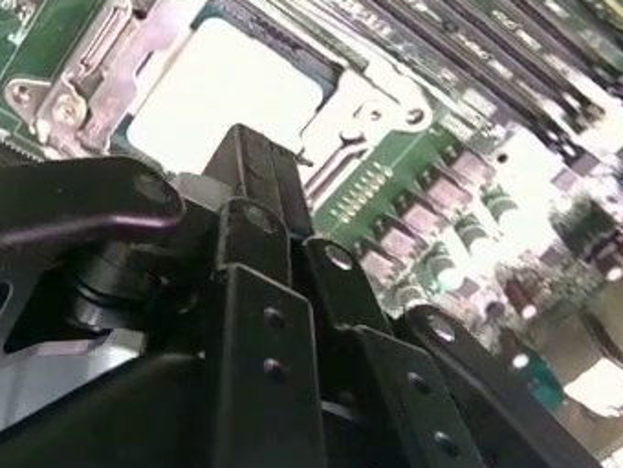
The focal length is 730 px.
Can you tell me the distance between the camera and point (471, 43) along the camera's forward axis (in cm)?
20.2

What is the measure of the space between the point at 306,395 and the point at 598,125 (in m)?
0.15

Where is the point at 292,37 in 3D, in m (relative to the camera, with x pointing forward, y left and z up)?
(0.190, 0.005, 0.052)

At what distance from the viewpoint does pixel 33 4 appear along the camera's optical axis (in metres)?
0.18

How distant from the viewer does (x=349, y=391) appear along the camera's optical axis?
100 millimetres

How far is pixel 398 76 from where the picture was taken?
0.20 metres

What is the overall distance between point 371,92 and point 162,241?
109 mm

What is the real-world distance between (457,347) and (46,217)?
0.07 m

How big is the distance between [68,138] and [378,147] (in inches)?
3.54

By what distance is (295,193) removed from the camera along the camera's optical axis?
0.15 meters

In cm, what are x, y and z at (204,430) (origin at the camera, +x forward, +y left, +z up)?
(7.3, 1.1, -2.0)

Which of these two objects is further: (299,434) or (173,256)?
(173,256)

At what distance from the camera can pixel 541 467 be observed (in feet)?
0.34

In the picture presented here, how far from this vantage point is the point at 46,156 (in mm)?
204

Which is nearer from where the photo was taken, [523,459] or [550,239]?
[523,459]

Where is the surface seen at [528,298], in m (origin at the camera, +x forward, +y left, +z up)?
(0.251, -0.070, -0.021)

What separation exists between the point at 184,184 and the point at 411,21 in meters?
0.10

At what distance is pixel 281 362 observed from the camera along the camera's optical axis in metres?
0.09

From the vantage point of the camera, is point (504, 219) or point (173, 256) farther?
point (504, 219)

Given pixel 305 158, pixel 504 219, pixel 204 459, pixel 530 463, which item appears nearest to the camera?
pixel 204 459

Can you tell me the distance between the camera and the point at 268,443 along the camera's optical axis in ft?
0.24

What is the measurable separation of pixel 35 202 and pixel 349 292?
0.05 metres

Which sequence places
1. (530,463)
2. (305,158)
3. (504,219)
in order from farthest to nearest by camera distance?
(504,219) → (305,158) → (530,463)
